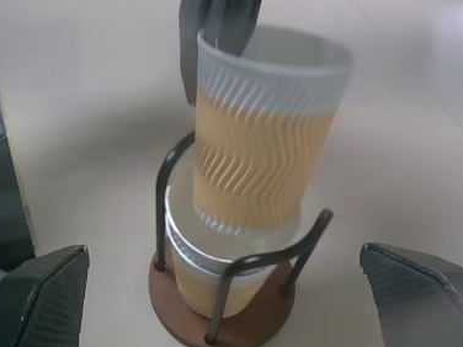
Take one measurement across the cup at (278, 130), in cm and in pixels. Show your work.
Real span ≈ 5.5 cm
Edge pixels: (196, 127), (328, 132)
Span in the image = √((328 − 196)² + (132 − 127)²) = 132 px
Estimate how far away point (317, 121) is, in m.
0.191
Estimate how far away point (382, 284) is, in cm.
9.5
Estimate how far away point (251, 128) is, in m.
0.192
